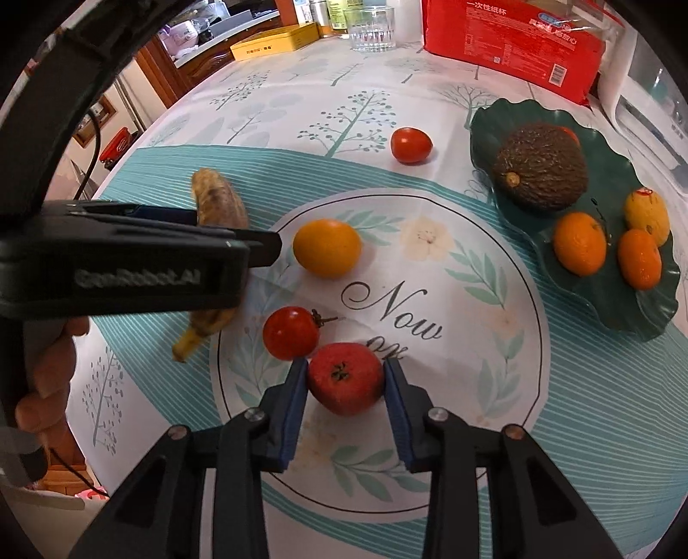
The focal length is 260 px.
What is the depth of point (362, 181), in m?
0.173
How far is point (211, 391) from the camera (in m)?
0.137
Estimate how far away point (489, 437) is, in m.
0.066
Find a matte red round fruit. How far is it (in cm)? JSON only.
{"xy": [346, 379], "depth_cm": 10.1}
